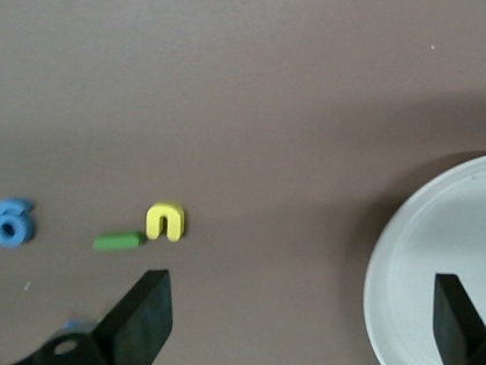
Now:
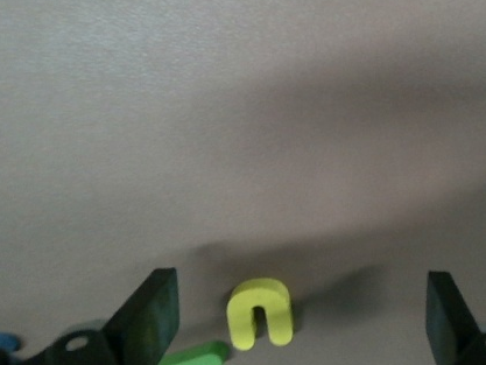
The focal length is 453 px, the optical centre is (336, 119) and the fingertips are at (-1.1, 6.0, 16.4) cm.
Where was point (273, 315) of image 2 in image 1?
[171, 223]
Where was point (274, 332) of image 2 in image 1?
[170, 233]
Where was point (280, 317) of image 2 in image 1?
[175, 225]
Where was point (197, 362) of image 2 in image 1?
[124, 239]
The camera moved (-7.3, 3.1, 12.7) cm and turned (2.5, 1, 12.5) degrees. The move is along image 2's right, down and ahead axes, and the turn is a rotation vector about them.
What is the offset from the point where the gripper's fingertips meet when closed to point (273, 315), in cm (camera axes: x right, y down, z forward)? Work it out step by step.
Same point in image 1: (171, 223)
Lens distortion: small
With the camera's turn undone = (171, 223) rotated by (-2.5, -1, -12.5) degrees = (189, 280)
Shift in x = 189 − 273 = -84 px
Pixels from centre = 189 − 336 = -147 px
Depth = (focal length × move right − pixels from centre × move ahead) / shift = (453 × (-7.3) − (-147) × 12.7) / (-84) = (-3306.9 − (-1866.9)) / (-84) = -1440 / (-84) = 17.1 cm
Right of the camera = (x − centre x) × depth / focal length = (273 − 336) × 17.1 / 453 = -2.4 cm
Down from the camera = (y − centre y) × depth / focal length = (315 − 119) × 17.1 / 453 = 7.4 cm
Offset = (right, down, depth) − fingertips = (-2.4, 7.4, 17.1) − (-1.1, 6.0, 16.4) = (-1.3, 1.4, 0.7) cm
If I closed now, would that point be between the fingertips? maybe
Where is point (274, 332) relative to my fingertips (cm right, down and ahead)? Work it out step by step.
Same point in image 1: (170, 233)
Lens distortion: small
With the camera's turn undone = (170, 233) rotated by (-2.5, -1, -12.5) degrees = (190, 290)
Shift in x = 190 − 274 = -84 px
Pixels from centre = 190 − 336 = -146 px
Depth = (focal length × move right − pixels from centre × move ahead) / shift = (453 × (-7.3) − (-146) × 12.7) / (-84) = (-3306.9 − (-1854.2)) / (-84) = -1452.7 / (-84) = 17.3 cm
Right of the camera = (x − centre x) × depth / focal length = (274 − 336) × 17.3 / 453 = -2.4 cm
Down from the camera = (y − centre y) × depth / focal length = (332 − 119) × 17.3 / 453 = 8.1 cm
Offset = (right, down, depth) − fingertips = (-2.4, 8.1, 17.3) − (-1.1, 6.0, 16.4) = (-1.3, 2.1, 0.9) cm
If I closed now, would that point be between the fingertips? no
